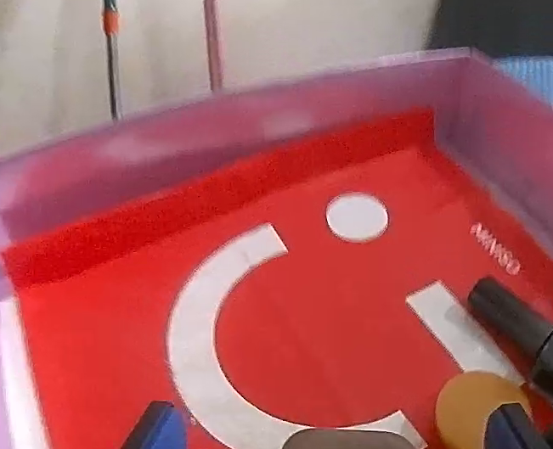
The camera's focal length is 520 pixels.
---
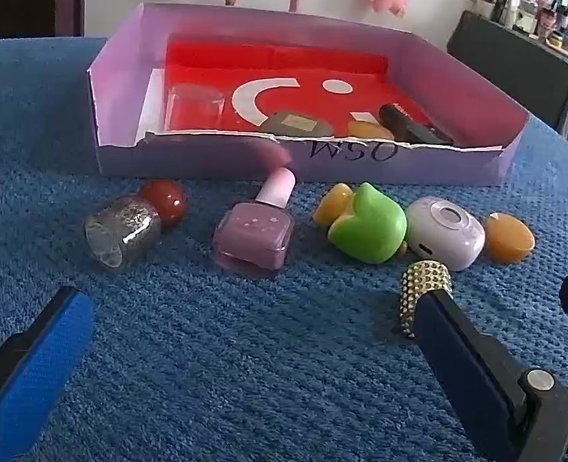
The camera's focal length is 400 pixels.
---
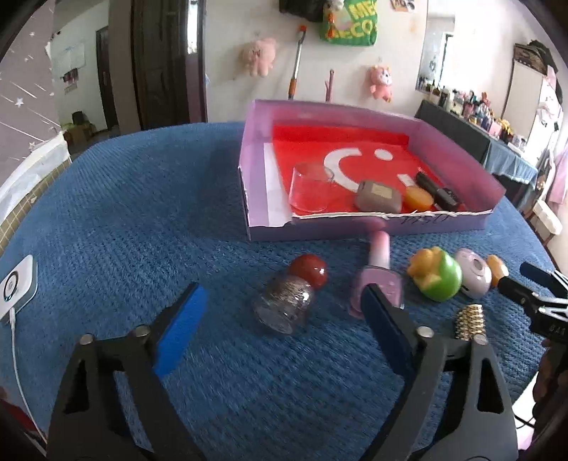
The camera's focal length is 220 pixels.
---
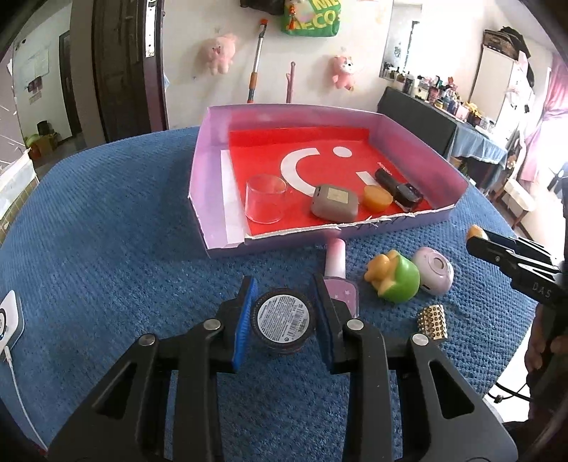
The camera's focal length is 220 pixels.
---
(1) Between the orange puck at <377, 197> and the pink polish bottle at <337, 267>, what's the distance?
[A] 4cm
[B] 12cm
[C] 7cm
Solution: B
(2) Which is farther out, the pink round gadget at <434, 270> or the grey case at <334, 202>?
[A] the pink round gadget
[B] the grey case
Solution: B
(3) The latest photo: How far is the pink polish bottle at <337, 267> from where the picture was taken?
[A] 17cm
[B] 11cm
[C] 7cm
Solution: A
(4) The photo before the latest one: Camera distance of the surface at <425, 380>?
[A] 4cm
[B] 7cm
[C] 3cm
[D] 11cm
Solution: A
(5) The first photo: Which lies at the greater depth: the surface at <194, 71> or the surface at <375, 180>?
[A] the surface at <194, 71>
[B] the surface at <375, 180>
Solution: A
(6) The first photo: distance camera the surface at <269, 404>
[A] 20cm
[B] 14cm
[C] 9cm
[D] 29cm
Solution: A
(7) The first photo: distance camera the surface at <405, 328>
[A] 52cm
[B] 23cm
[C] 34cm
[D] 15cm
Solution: B
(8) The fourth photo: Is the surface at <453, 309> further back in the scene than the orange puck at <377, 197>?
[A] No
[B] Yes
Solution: A
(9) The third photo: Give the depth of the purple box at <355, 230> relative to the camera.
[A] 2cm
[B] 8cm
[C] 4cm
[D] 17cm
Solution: D
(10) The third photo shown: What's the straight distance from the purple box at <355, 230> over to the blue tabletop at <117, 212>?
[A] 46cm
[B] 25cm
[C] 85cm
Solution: B
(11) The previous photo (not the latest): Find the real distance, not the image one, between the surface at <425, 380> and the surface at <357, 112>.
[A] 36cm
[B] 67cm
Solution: A
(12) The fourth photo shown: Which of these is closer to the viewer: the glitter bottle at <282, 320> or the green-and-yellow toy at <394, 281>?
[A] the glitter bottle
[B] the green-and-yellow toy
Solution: A
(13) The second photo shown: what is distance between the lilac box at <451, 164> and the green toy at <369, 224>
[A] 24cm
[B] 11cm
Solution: B
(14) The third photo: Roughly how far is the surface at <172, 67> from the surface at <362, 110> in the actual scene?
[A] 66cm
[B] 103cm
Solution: A
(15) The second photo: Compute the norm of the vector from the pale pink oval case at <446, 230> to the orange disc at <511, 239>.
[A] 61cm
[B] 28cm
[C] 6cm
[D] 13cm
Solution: C
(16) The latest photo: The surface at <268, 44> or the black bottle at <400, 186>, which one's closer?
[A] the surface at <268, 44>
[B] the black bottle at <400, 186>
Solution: B
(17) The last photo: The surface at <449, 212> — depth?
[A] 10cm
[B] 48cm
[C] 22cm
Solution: C
